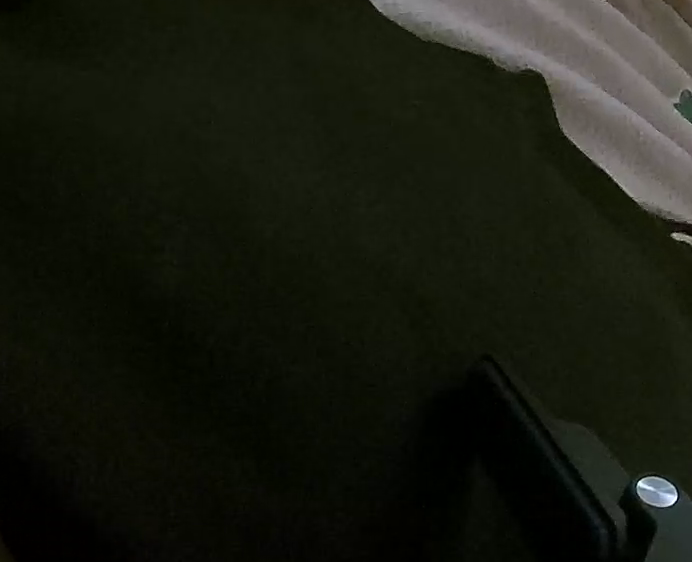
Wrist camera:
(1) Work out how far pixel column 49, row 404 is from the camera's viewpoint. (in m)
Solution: 0.085
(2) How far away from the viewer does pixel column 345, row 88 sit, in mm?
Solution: 165
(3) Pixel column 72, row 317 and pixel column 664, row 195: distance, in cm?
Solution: 27.1
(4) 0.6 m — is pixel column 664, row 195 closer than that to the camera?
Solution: Yes.
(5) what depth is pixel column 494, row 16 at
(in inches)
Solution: 11.0
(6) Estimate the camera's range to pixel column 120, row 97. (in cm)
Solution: 11.9
